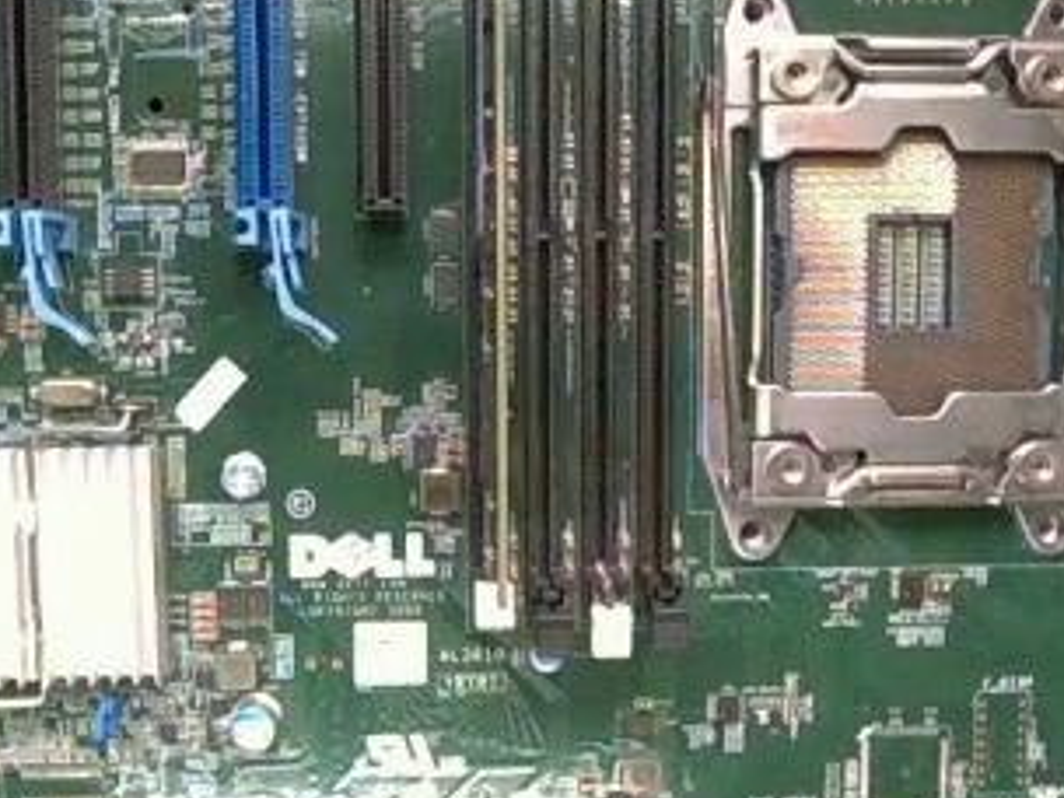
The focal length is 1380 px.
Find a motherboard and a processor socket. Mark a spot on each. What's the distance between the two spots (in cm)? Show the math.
Motherboard: at (645, 243), depth ≈ 24.4 cm
Processor socket: at (908, 194), depth ≈ 24.7 cm
Difference in the image plane ≈ 4.9 cm
Depth difference = 24.7 − 24.4 = 0.3 cm
Straight-line distance = √(difference in the image plane² + depth difference²) = √(4.9² + 0.3²) = 4.9 cm
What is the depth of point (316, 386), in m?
0.248
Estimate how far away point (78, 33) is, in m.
0.241
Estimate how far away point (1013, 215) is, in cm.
24.9
